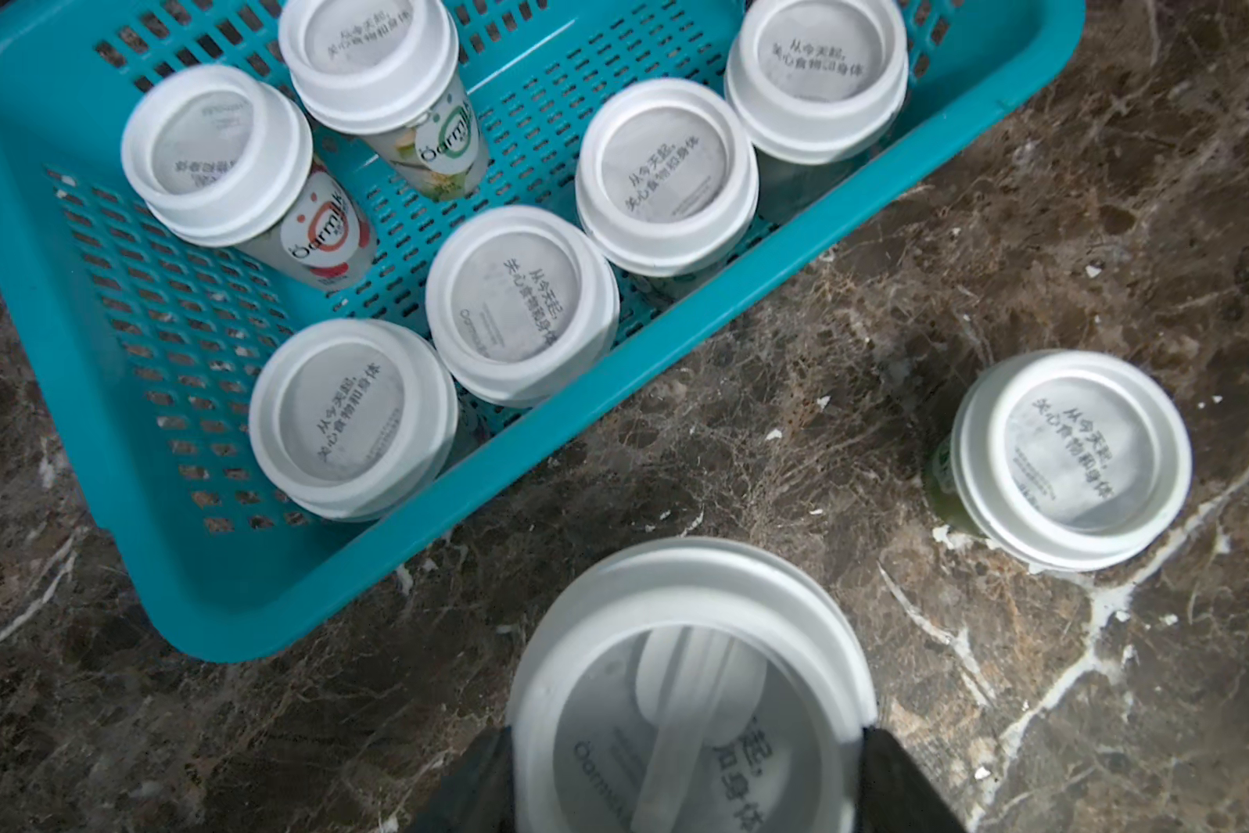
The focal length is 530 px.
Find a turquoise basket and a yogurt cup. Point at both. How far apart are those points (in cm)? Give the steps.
Turquoise basket: at (153, 324), depth ≈ 20.3 cm
Yogurt cup: at (227, 174), depth ≈ 21.5 cm
Gap across the image ≈ 6.3 cm
Depth gap = 21.5 − 20.3 = 1.2 cm
Total distance = √(gap across the image² + depth gap²) = √(6.3² + 1.2²) = 6.4 cm
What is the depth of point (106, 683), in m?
0.26
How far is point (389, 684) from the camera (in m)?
0.25
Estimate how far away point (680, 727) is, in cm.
9.7
